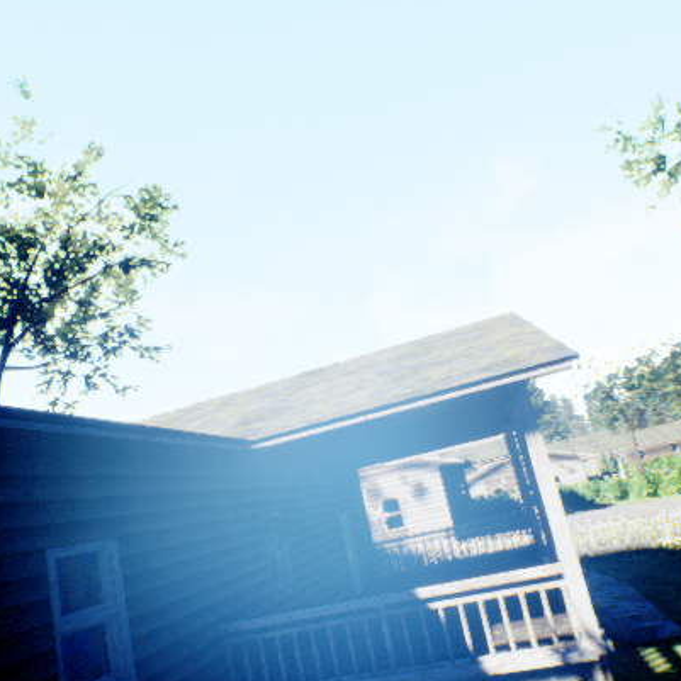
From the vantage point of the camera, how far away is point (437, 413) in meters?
8.90

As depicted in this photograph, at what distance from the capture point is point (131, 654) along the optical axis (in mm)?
5696

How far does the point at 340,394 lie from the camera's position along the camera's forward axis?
8710 mm

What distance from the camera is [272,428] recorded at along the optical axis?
7670 mm

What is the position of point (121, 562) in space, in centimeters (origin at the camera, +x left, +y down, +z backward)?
(253, 260, -605)

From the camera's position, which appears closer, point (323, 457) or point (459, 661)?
point (459, 661)

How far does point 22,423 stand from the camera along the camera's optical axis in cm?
390

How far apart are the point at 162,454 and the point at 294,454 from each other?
348 cm

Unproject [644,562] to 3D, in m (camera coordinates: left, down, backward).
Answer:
(-8.84, 6.52, -15.04)

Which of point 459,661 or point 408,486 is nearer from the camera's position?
point 459,661

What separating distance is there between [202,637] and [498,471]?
4517cm

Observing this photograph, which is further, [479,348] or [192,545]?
[479,348]

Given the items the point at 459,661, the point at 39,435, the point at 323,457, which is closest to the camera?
the point at 39,435

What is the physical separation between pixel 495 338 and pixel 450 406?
1.72 metres

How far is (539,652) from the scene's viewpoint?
6.30 meters

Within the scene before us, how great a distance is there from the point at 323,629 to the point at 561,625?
205 inches

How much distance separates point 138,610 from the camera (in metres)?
6.05

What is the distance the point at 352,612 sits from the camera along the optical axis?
1185 cm

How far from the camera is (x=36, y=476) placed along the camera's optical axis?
211 inches

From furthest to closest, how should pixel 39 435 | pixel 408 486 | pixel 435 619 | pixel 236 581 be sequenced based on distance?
pixel 408 486, pixel 435 619, pixel 236 581, pixel 39 435

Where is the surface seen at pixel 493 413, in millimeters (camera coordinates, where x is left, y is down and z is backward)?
(-3056, 1514, -10706)

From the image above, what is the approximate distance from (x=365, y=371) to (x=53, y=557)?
6429mm

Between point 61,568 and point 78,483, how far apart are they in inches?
141
